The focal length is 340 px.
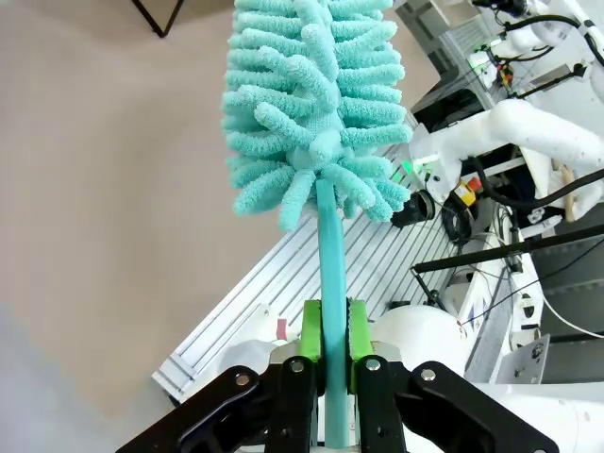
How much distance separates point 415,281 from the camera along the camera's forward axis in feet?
2.99

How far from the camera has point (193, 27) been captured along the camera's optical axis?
19.65 inches

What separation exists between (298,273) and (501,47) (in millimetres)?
1914

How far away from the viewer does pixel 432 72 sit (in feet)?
3.16

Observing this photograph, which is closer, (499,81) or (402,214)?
(402,214)

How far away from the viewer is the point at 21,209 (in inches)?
12.43

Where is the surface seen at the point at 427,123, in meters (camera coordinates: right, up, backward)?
(0.900, 0.780, -2.277)

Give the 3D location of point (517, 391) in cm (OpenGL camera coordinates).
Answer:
(38.8, -28.8, -48.3)

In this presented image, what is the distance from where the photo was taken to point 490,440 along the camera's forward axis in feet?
0.23

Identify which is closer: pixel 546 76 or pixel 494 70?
pixel 494 70

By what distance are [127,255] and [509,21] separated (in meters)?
1.15

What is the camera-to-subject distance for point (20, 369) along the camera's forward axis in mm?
316

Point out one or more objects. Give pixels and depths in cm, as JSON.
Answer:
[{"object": "teal duster", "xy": [311, 104], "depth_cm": 11.6}]

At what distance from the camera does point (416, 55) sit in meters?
0.93

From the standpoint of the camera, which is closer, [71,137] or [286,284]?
[71,137]

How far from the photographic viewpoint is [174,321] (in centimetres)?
40.8

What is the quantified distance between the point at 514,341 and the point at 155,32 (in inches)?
51.68

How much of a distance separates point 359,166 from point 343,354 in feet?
0.24
